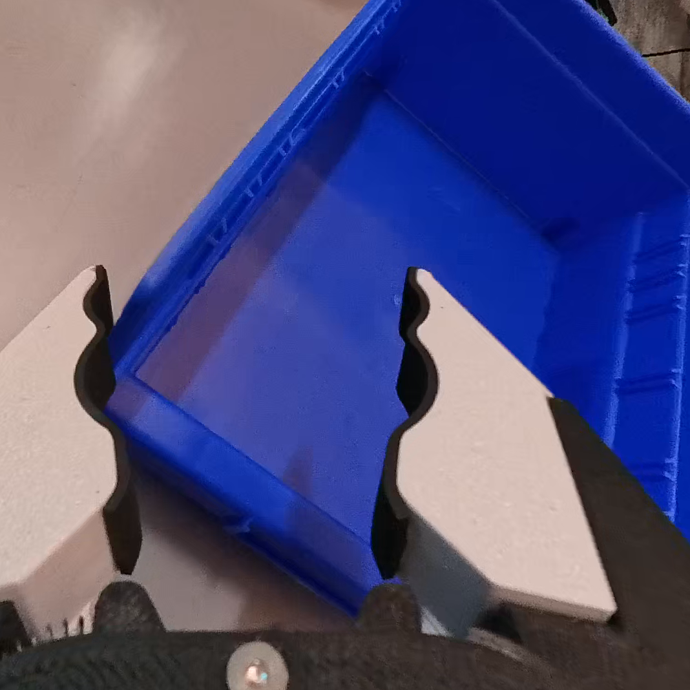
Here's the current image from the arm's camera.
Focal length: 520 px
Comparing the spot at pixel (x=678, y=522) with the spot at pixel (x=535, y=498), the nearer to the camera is the spot at pixel (x=535, y=498).
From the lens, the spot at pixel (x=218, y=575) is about 19.8 cm away.
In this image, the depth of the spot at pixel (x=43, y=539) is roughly 6.1 cm.
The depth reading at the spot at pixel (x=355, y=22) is 17.4 cm.
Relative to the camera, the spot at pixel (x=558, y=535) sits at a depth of 7.4 cm.
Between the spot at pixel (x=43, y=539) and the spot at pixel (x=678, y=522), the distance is 23.1 cm.
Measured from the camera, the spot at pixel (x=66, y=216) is 20.0 cm away.
